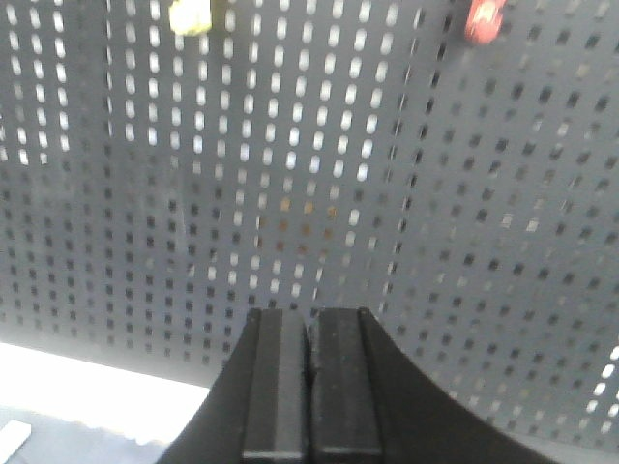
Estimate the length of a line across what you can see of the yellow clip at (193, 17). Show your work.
Physical span ≈ 2.5 cm
Edges: (169, 17), (211, 17)
Span in the image = 211 - 169 = 42 px
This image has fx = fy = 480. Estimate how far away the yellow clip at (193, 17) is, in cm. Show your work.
Depth = focal length * physical span / span in the image = 480 * 2.5 / 42 = 28.6 cm
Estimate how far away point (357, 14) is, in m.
0.277
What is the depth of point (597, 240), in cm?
30.4
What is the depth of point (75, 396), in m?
0.397
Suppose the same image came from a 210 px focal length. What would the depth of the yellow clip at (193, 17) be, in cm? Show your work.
Depth = focal length * physical span / span in the image = 210 * 2.5 / 42 = 12.5 cm
